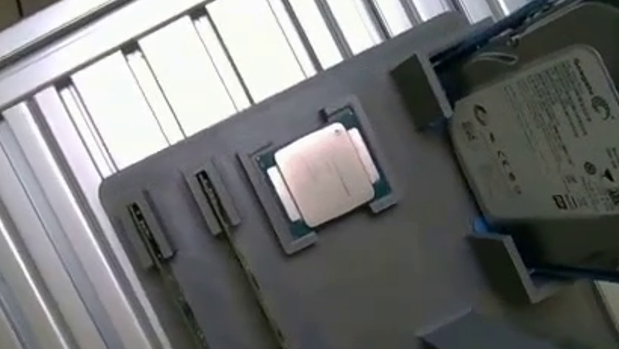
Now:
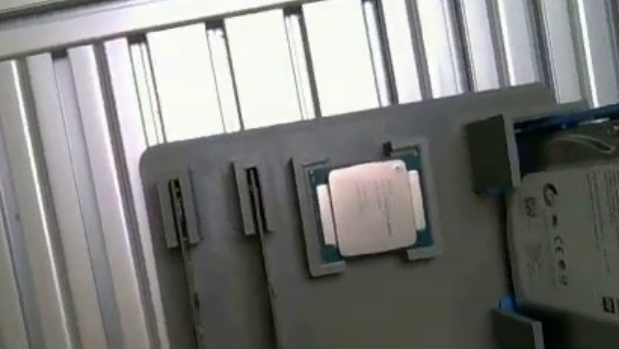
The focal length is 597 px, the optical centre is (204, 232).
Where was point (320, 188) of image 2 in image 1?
[271, 170]
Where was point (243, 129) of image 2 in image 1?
[185, 137]
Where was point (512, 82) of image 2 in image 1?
[423, 17]
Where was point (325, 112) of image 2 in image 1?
[257, 99]
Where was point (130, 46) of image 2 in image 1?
[59, 92]
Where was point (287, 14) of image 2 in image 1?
[195, 18]
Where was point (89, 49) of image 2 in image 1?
[22, 105]
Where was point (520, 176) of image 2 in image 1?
[450, 105]
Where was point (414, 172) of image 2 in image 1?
[354, 130]
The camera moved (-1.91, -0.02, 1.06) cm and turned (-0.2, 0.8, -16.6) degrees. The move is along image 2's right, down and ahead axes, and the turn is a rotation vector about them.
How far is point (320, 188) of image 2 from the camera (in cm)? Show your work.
In image 1: (271, 170)
Lens distortion: small
Without the rotation = (271, 170) rotated by (0.2, -0.8, 16.6) degrees = (278, 189)
Disparity in x = 278 - 320 = -42 px
Pixels from centre = 278 - 204 = 74 px
Depth = (focal length × move right - pixels from centre × move ahead) / disparity = (597 × (-1.91) - 74 × 1.06) / (-42) = (-1140.27 - 78.44) / (-42) = -1218.71 / (-42) = 29.0 cm
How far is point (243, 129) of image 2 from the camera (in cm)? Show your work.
In image 1: (185, 137)
Lens distortion: small
Without the rotation = (185, 137) rotated by (0.2, -0.8, 16.6) degrees = (205, 132)
Disparity in x = 205 - 243 = -38 px
Pixels from centre = 205 - 204 = 1 px
Depth = (focal length × move right - pixels from centre × move ahead) / disparity = (597 × (-1.91) - 1 × 1.06) / (-38) = (-1140.27 - 1.06) / (-38) = -1141.33 / (-38) = 30.0 cm
